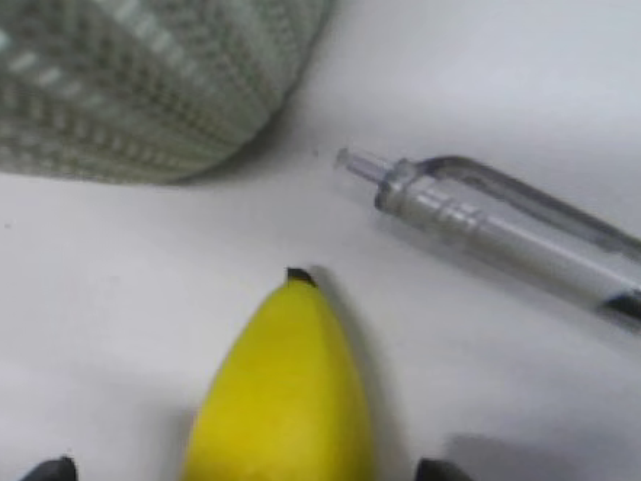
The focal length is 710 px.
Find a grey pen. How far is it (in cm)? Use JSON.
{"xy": [476, 208], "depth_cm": 12.7}
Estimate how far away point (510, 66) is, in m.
0.132
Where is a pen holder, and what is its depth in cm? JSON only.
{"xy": [85, 87], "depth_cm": 8.5}
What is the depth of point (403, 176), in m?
0.131
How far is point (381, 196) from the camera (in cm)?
13.2
